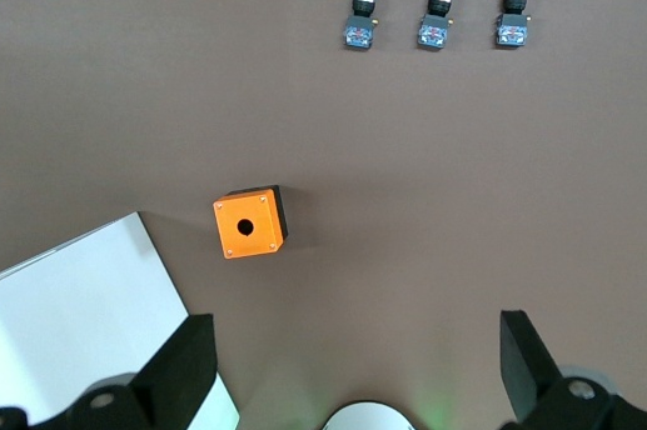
The estimated depth of the orange box from the camera is 633 mm.
The orange box is approximately 84 mm in width.
